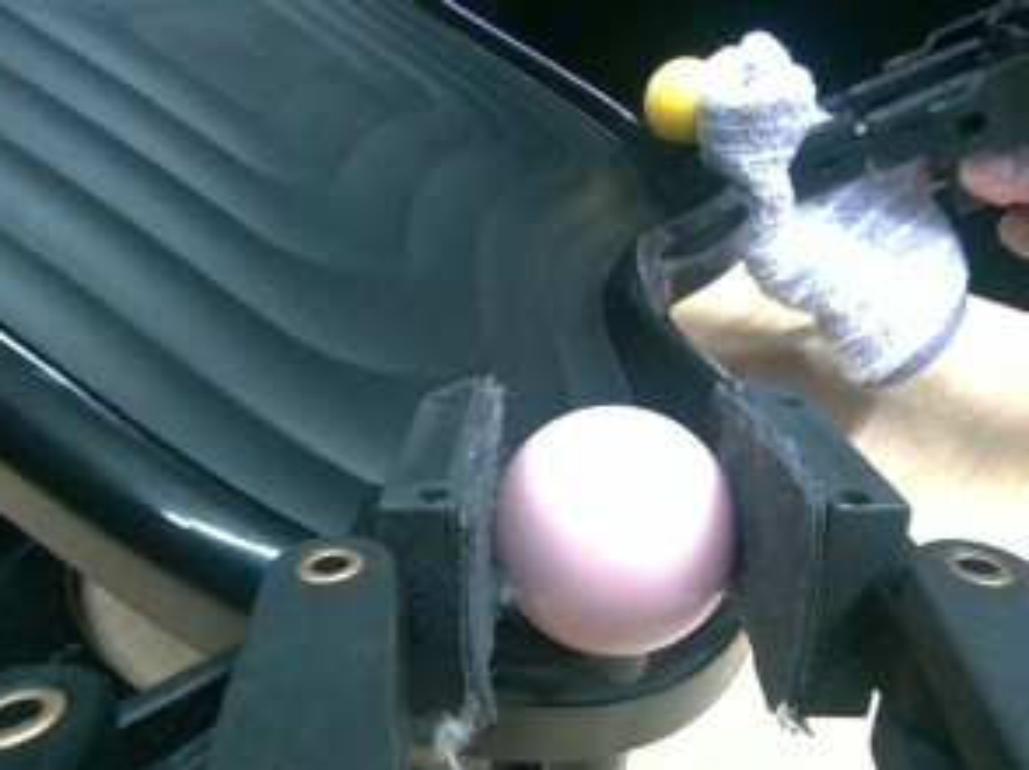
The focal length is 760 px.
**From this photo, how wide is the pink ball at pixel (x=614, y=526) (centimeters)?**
2.9 centimeters

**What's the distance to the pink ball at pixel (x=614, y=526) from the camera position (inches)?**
3.5 inches

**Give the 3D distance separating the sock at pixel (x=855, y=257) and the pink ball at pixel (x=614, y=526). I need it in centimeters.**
24.3 centimeters

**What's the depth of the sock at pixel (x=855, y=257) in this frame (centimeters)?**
29.0 centimeters

